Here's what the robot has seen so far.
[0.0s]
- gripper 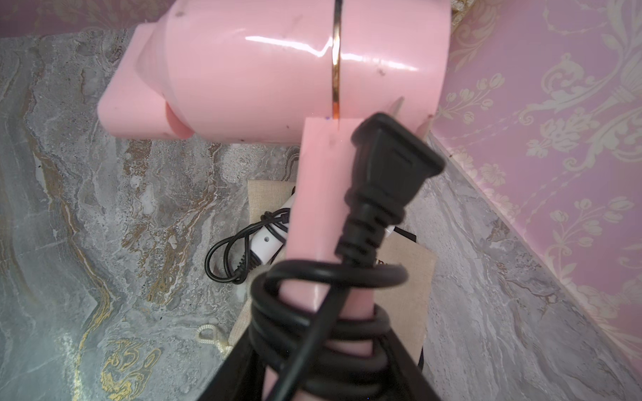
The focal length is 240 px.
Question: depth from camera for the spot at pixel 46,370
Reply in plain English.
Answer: Close to 20.7 cm.

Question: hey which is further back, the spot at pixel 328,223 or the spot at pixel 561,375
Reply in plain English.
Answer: The spot at pixel 561,375, it's more distant.

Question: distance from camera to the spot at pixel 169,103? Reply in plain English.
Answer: Around 9.1 cm.

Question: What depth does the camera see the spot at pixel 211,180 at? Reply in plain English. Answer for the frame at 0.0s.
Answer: Estimated at 33.0 cm.

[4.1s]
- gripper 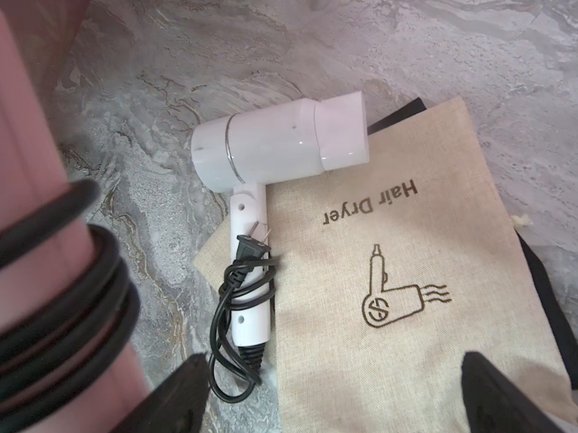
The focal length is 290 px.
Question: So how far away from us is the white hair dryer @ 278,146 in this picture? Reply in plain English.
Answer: 24.8 cm.

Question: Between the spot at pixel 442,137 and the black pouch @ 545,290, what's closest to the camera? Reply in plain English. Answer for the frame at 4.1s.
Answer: The black pouch @ 545,290 is nearer the lens.

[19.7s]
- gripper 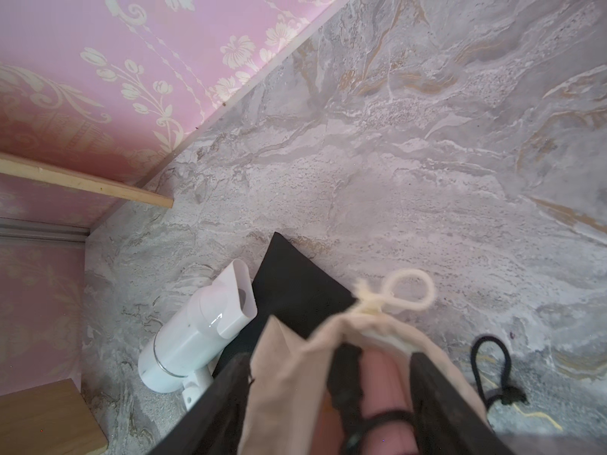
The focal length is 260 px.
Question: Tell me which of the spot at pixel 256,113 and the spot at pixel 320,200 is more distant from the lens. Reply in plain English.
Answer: The more distant is the spot at pixel 256,113.

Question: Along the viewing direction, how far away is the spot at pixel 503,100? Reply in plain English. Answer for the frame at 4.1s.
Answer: That's 23.7 cm.

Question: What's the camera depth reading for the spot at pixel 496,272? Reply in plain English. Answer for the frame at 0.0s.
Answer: The depth is 42.7 cm.

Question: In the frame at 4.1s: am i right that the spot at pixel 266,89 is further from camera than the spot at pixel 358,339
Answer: yes

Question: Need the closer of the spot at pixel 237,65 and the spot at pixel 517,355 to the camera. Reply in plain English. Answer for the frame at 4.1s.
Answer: That would be the spot at pixel 517,355.

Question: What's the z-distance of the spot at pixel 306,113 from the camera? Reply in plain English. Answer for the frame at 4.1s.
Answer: It's about 24.1 cm away.

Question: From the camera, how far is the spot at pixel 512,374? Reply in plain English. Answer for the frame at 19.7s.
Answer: The camera is 16.9 cm from the spot at pixel 512,374.

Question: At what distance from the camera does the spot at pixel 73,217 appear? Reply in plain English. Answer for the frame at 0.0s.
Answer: Roughly 26.0 cm from the viewpoint.

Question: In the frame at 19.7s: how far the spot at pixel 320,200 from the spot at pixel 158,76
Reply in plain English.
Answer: ~29.5 cm

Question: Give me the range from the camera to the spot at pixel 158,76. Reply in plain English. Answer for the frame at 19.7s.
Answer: Looks like 37.6 cm.

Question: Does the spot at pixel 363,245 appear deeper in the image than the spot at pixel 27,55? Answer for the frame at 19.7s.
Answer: no

